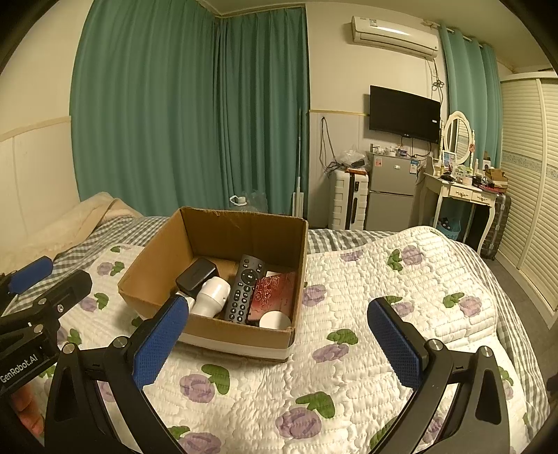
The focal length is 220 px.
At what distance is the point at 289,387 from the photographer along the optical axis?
21.4 cm

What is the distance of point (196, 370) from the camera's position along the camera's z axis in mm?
228

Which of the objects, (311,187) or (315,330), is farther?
(311,187)

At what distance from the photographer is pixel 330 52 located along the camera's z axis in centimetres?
145.0

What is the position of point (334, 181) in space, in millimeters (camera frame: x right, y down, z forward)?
(437, -414, 1623)

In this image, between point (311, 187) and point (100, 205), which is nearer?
point (100, 205)

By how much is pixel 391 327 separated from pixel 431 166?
2.05 meters

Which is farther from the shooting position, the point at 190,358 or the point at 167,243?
the point at 167,243

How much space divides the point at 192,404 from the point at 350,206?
1.64m

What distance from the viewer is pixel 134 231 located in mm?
494

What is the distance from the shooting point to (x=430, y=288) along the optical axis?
26.8cm

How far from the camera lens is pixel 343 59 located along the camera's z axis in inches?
57.17

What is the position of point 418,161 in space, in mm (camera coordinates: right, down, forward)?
(1126, -590, 1405)

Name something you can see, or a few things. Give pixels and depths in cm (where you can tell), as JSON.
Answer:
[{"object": "floral quilt", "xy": [366, 297], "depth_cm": 30.8}, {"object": "black remote", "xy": [244, 288], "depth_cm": 30.5}, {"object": "red patterned card", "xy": [274, 292], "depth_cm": 28.3}, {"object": "dressing table", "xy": [464, 192]}, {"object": "cardboard box", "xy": [164, 258], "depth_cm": 30.7}, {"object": "black case", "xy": [195, 274], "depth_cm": 31.8}]

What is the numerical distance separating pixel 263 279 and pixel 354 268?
6.41 inches

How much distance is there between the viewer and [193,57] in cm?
128.5

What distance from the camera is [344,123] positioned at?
1.73 meters

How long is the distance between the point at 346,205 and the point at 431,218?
2.939 ft
